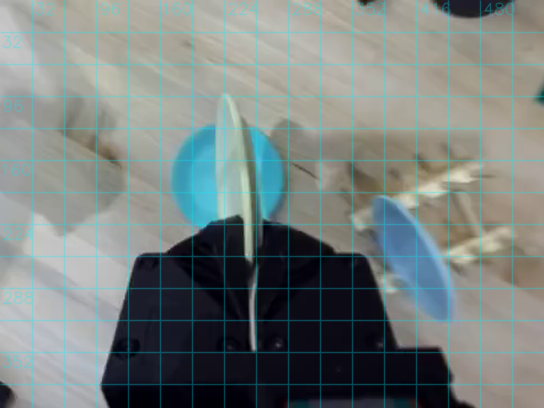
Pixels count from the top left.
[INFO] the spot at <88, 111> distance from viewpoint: 42.7 cm
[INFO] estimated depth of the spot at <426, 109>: 40.4 cm
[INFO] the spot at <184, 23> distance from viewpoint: 41.3 cm
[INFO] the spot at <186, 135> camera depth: 42.2 cm
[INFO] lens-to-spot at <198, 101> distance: 41.8 cm
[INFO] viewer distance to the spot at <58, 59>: 42.5 cm
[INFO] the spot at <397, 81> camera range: 40.3 cm
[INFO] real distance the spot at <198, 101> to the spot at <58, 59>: 16.0 cm
